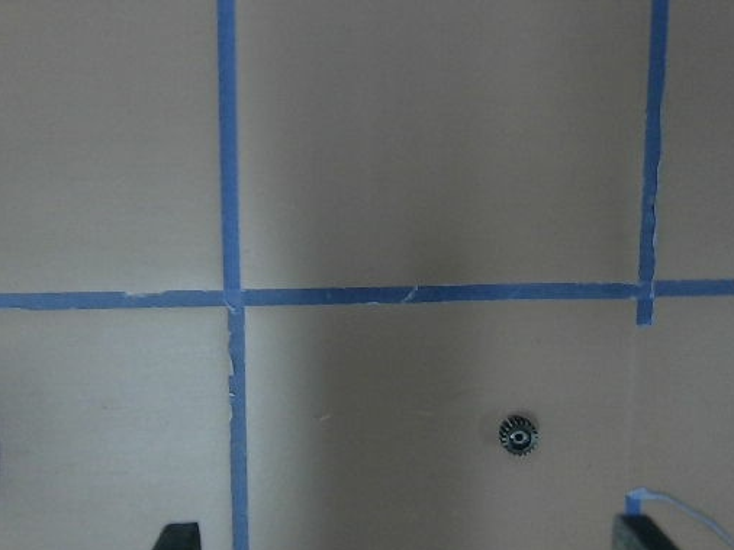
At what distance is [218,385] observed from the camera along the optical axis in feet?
1.066

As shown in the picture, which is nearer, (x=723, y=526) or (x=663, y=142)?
(x=663, y=142)

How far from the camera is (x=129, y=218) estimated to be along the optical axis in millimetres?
315

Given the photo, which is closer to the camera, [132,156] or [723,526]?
[132,156]

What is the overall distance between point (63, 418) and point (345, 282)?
0.154 metres

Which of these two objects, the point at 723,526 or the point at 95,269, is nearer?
the point at 95,269

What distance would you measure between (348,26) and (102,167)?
131 millimetres

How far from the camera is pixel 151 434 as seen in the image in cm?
32.6

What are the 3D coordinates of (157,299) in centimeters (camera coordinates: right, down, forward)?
(-10.1, 1.2, 32.0)

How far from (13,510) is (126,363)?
0.096m

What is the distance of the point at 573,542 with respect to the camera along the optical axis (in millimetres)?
338

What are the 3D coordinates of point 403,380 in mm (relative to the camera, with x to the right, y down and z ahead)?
(18, 52, 327)

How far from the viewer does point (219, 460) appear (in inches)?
12.94

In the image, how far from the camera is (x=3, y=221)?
0.315m

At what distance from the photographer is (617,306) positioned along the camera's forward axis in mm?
328

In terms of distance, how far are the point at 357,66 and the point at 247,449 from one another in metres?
0.190

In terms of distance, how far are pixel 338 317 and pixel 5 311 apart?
161mm

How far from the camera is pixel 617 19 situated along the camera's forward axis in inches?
12.28

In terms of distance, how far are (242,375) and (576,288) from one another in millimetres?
167

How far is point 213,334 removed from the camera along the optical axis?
0.323 metres

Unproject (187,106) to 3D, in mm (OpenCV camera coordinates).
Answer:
(-82, -77, 310)
